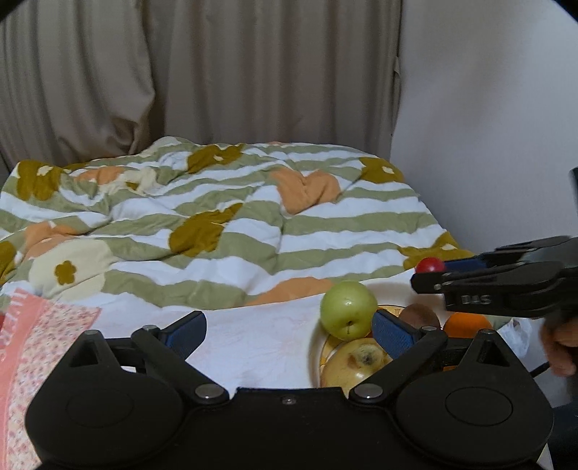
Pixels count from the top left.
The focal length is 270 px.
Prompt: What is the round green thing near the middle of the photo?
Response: A green apple

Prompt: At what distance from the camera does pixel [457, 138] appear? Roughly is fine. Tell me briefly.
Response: I'd estimate 751mm.

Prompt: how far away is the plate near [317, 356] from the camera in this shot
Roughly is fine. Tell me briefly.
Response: 241mm or so.

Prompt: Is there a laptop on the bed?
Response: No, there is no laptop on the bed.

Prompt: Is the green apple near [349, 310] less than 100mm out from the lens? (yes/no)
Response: no

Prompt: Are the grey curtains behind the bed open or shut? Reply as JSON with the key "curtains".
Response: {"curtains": "shut"}

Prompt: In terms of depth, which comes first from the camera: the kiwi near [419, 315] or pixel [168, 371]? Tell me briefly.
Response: Pixel [168, 371], it seems.

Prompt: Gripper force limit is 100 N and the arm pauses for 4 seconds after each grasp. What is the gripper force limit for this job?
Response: The gripper force limit is 100 N.

